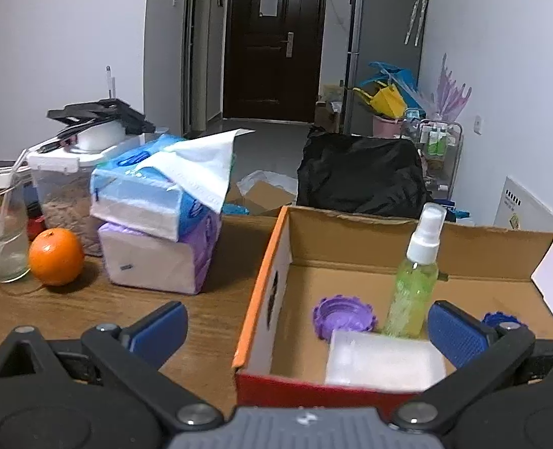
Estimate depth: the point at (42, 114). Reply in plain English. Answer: Estimated at 2.48 meters.
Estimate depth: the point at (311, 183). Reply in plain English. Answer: Estimated at 1.39 meters.
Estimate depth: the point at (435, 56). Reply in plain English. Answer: Estimated at 2.24 meters.
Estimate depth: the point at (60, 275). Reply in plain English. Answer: Estimated at 0.34 meters.
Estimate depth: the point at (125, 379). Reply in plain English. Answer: Estimated at 0.07 meters.
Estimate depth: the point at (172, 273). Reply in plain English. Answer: Estimated at 0.36 meters.
